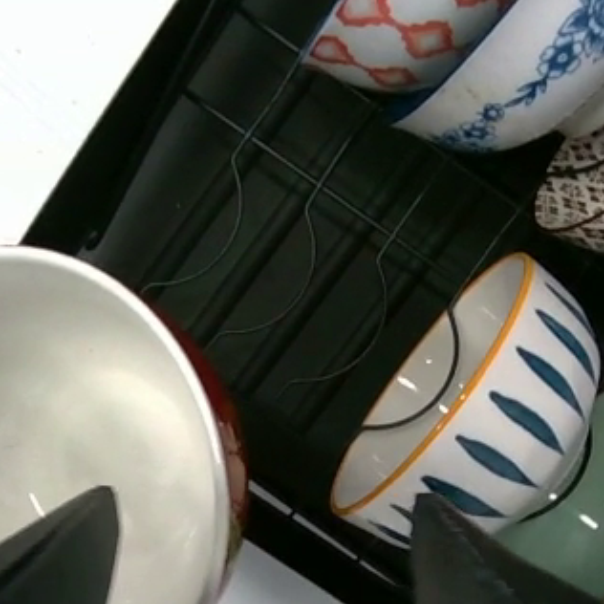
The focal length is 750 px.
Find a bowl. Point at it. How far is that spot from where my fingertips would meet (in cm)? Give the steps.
Where the fingertips would meet: pixel (260, 506), depth: about 14.9 cm
Bowl: pixel (490, 421), depth: about 21.5 cm
Forward = object depth - fingertip depth = 21.5 - 14.9 = 6.6 cm
Right of the fingertips: about 6.3 cm
Down from the fingertips: about -1.6 cm
Total distance = sqrt(forward^2 + right^2 + down^2) = sqrt(6.6^2 + 6.3^2 + (-1.6)^2) = 9.3 cm
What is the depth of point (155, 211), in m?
0.331
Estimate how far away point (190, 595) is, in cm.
18.3
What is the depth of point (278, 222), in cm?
33.3
